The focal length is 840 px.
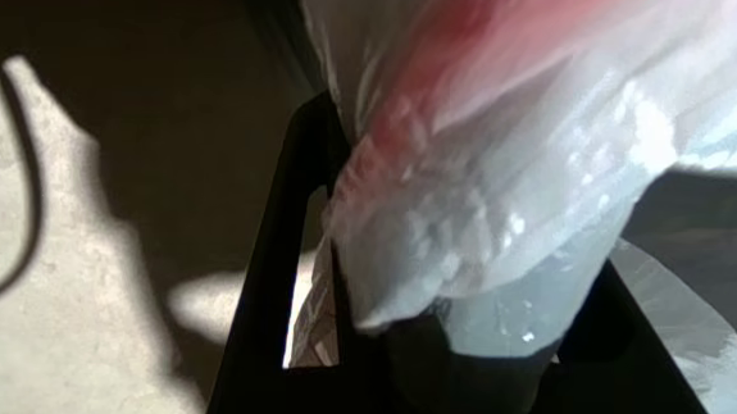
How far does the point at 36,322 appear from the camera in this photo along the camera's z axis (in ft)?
1.199

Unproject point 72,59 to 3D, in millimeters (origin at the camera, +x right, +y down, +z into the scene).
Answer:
(-120, -60, 325)

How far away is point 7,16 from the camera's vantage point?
0.308 metres

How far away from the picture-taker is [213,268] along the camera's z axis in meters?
0.393

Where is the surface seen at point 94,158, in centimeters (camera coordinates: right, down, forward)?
(-11.8, -2.1, 34.6)

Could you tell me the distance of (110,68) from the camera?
333mm

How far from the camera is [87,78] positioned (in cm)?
33.1

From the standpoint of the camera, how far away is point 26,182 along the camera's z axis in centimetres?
33.8

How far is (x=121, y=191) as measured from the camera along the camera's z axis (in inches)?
14.06

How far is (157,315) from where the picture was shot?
1.278 feet

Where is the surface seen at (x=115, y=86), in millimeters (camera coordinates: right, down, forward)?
(-106, -50, 338)

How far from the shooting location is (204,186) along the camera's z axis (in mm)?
374
